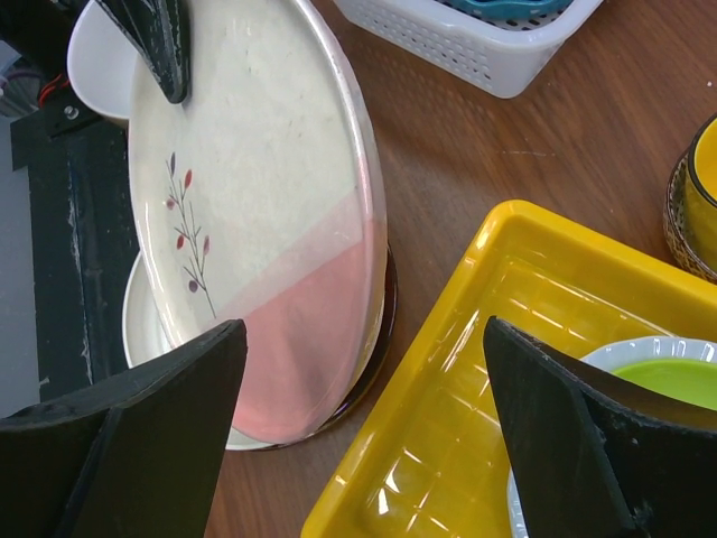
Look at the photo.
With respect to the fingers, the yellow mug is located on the right.
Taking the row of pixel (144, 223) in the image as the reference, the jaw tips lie below it.
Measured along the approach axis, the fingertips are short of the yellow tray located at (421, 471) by 0.6 cm.
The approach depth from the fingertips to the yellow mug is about 9.6 cm.
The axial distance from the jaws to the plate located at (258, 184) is 6.1 cm.
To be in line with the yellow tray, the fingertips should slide 3.8 cm right.
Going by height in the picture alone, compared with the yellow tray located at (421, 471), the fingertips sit higher.
